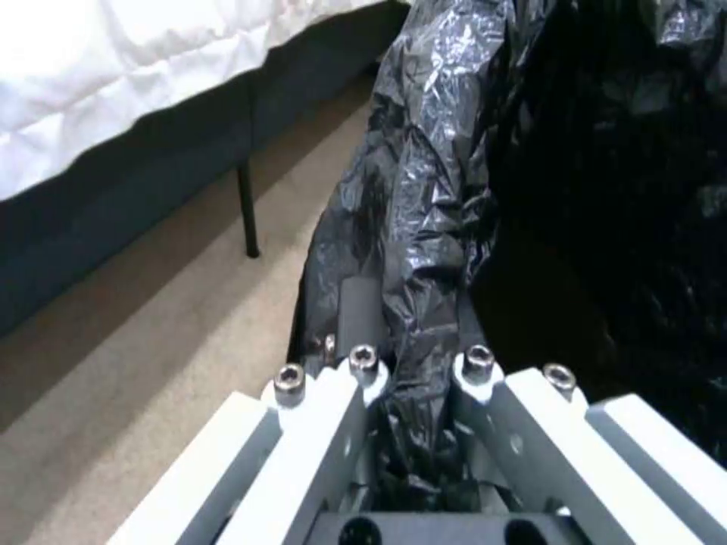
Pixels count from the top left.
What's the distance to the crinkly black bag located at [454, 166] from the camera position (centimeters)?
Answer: 11.5
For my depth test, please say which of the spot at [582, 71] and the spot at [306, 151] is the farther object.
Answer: spot at [306, 151]
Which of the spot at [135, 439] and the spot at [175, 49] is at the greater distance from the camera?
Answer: spot at [135, 439]
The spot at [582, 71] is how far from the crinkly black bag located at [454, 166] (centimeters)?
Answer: 10.4
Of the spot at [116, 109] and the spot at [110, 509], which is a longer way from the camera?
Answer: spot at [110, 509]
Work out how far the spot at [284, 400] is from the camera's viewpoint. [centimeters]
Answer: 8.8
